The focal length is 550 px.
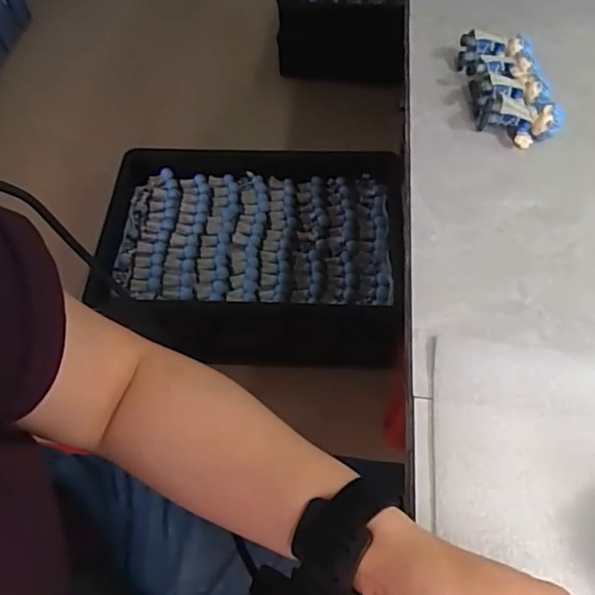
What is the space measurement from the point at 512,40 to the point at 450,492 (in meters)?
0.386

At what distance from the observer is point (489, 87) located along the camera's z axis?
0.454 m

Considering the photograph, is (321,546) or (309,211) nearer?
(321,546)

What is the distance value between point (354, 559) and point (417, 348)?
142 millimetres

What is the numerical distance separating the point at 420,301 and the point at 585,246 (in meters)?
0.134

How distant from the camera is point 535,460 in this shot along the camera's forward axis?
312mm

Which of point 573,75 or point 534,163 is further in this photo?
point 573,75

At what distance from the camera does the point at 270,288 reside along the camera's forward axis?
1.070m

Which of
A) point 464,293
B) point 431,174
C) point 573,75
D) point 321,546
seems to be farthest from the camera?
point 573,75

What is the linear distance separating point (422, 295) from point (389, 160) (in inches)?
33.57

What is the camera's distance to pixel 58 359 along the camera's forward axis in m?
0.275

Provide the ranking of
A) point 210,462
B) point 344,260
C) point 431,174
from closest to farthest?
point 210,462, point 431,174, point 344,260

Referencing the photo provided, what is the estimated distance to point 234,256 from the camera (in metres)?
1.107

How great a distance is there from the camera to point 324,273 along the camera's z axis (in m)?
1.076

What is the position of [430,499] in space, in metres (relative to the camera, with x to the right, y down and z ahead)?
(0.074, 0.113, 0.307)

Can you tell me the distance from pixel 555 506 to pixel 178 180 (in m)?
1.067

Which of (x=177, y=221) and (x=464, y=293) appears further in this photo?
(x=177, y=221)

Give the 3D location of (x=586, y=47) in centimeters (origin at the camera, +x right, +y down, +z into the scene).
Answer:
(26.6, -23.0, 50.7)

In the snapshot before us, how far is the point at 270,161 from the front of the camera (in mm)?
1194

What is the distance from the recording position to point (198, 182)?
121.3 centimetres

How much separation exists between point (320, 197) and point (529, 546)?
0.957 metres

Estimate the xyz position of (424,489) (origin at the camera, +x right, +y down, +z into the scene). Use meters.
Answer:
(0.072, 0.108, 0.311)

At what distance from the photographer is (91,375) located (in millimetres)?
295
